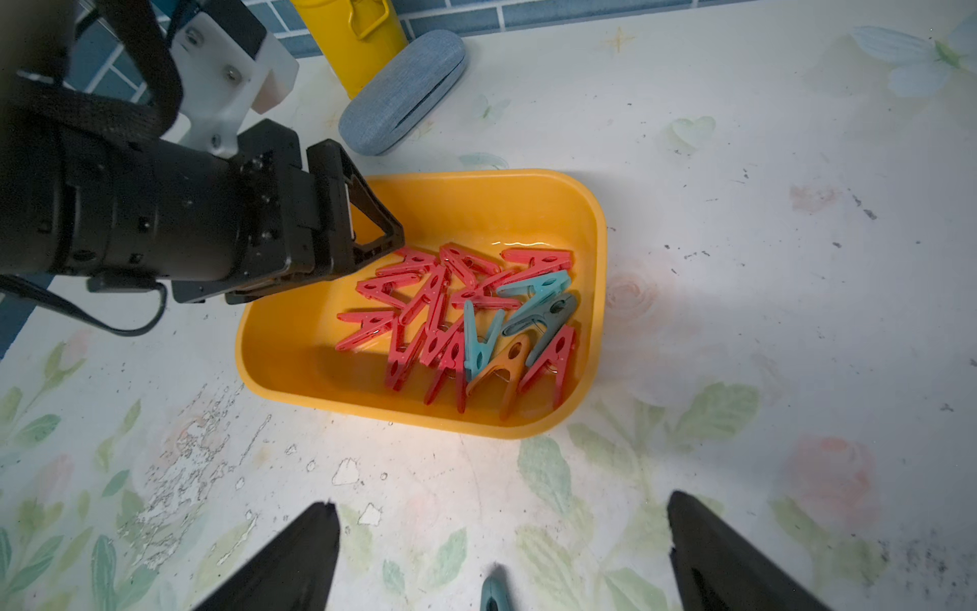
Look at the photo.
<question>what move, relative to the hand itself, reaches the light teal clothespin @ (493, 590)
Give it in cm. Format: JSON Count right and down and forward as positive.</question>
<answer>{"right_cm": 0.0, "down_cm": 13.7, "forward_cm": 5.1}</answer>
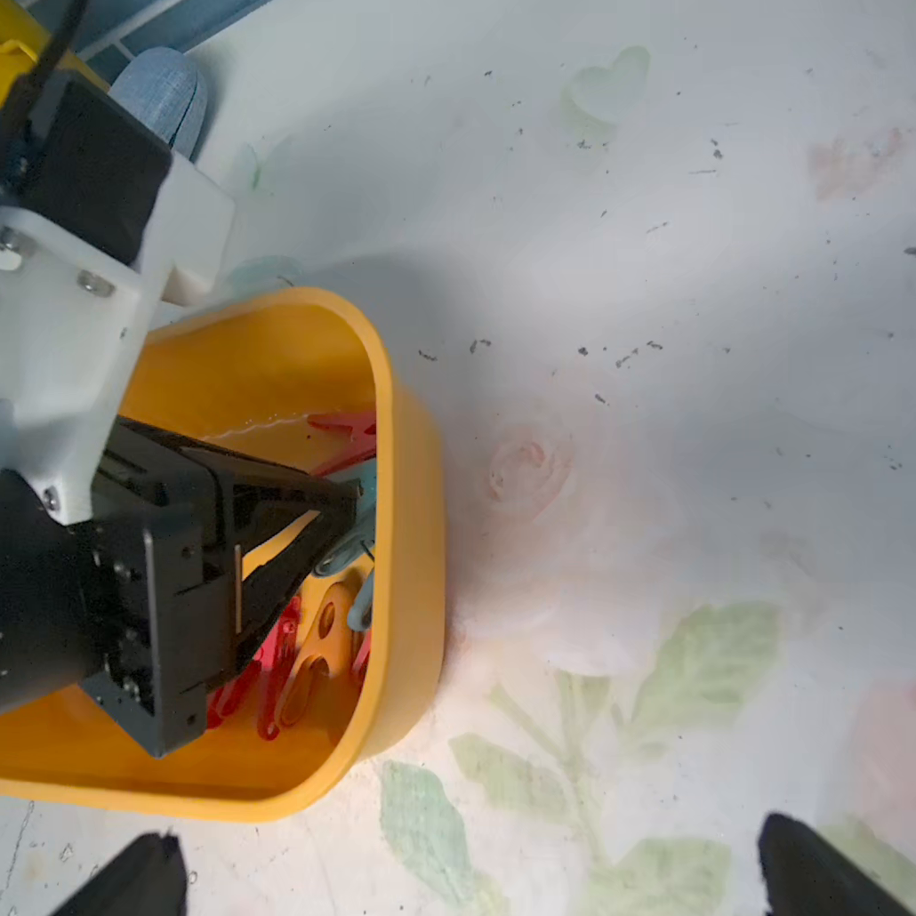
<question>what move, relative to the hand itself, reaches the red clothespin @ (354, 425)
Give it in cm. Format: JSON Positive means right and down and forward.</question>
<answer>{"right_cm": -4.4, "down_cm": -0.2, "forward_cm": 18.4}</answer>
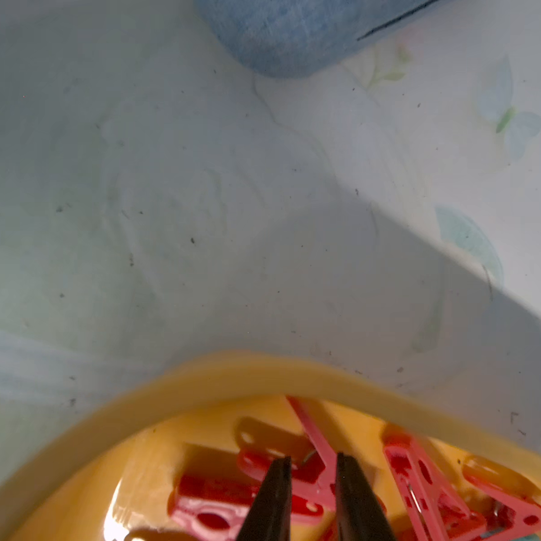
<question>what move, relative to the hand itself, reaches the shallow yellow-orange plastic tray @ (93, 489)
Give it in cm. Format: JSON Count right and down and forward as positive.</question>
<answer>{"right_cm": -7.1, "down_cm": 1.0, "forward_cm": -0.3}</answer>
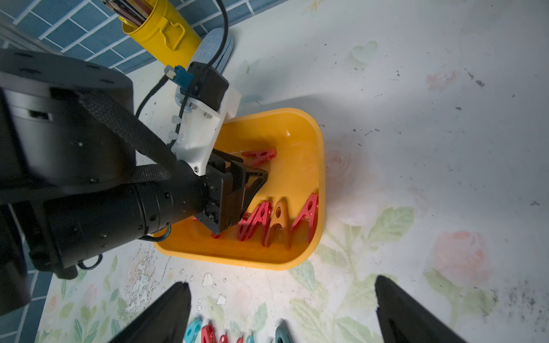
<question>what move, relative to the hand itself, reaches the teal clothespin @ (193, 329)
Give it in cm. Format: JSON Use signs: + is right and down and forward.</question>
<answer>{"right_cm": -11.8, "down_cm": 21.1, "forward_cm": 9.0}</answer>
